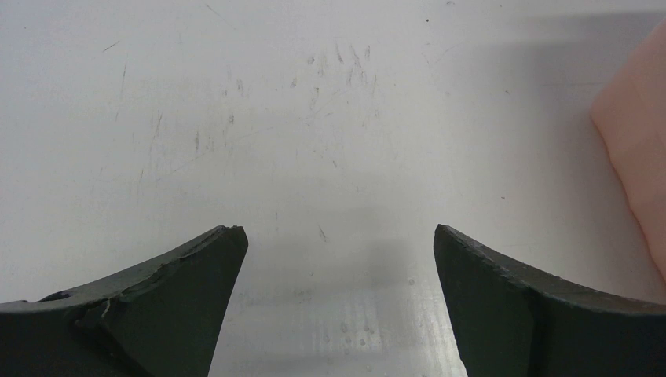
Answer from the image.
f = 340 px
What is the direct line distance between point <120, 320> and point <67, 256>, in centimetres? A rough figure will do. Close to 16 cm.
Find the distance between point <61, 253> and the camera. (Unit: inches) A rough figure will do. I'd estimate 8 in.
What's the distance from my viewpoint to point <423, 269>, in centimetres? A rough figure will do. Its depth is about 19 cm.
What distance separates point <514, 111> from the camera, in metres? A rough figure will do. It's about 0.23 m away.
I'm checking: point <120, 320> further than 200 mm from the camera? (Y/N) N.
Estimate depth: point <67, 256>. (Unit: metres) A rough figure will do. Looks like 0.19 m.
